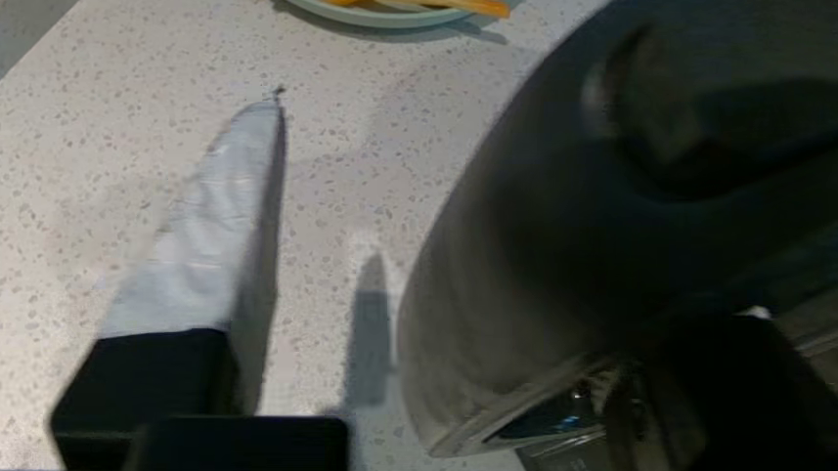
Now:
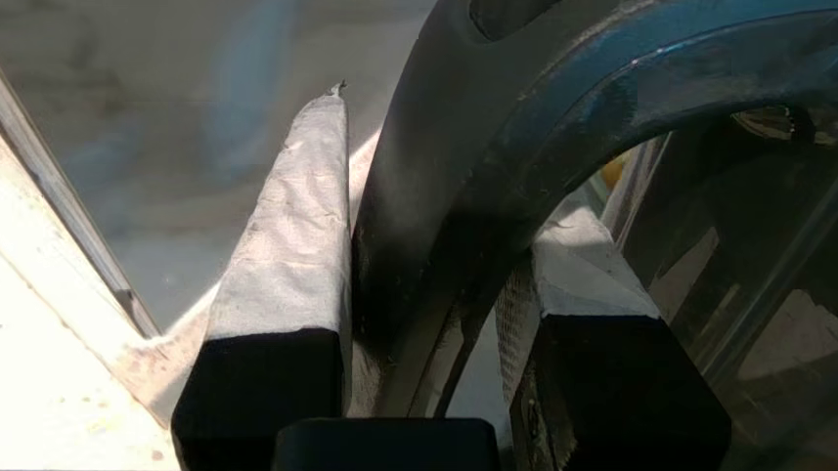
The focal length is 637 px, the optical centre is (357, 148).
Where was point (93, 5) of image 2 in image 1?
out of view
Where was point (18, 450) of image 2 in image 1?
out of view
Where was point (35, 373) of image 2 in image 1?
out of view
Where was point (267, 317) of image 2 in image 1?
on the gripper
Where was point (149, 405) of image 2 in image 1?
out of view
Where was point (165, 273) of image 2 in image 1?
out of view
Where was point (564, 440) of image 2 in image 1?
on the gripper
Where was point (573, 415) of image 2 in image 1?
on the gripper
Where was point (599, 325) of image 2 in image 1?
on the gripper
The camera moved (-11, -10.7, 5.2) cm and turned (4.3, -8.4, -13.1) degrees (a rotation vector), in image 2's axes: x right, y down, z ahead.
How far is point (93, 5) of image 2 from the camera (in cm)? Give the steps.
Match in image 1: out of view, so can't triangulate
Depth: about 12.6 cm
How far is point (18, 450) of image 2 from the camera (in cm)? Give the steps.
Match in image 1: out of view, so can't triangulate
Depth: about 25.2 cm
